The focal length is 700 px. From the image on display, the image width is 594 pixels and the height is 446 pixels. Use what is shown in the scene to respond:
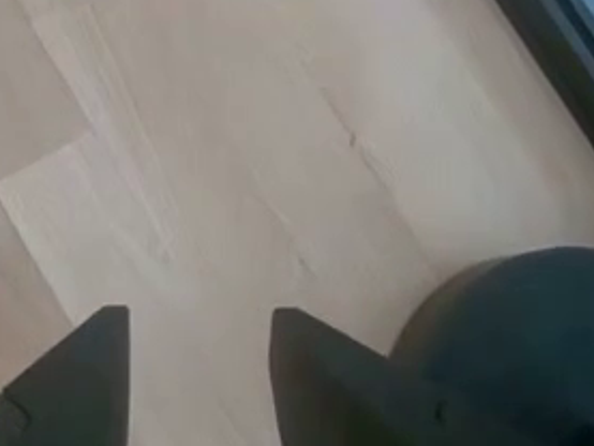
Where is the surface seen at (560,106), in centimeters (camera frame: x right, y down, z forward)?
(11.3, -5.2, 34.1)

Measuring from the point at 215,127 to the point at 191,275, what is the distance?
6.2 centimetres

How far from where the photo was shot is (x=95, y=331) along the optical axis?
0.296 feet

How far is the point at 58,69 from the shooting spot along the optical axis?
0.269 m

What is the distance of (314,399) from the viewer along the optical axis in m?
0.090

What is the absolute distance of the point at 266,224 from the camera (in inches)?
11.16

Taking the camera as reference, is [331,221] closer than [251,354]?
No

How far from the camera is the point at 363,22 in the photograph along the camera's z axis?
31.8cm

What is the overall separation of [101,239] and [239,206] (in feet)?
0.185

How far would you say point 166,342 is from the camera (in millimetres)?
260

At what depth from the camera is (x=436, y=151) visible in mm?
315

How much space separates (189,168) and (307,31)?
8.2cm

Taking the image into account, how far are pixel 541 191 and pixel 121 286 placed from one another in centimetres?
18.5

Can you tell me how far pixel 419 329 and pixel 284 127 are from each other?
9.6 centimetres

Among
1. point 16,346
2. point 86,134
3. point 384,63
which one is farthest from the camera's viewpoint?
point 384,63

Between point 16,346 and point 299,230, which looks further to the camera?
point 299,230

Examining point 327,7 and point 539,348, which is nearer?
point 539,348

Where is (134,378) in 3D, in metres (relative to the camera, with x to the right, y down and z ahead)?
(-0.060, 0.058, 0.253)

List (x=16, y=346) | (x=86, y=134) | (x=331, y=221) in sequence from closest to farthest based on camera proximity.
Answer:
(x=16, y=346) → (x=86, y=134) → (x=331, y=221)

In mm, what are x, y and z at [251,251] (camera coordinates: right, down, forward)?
(-18, 11, 279)

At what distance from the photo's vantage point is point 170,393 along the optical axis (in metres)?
0.256

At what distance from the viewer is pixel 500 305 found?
0.280m
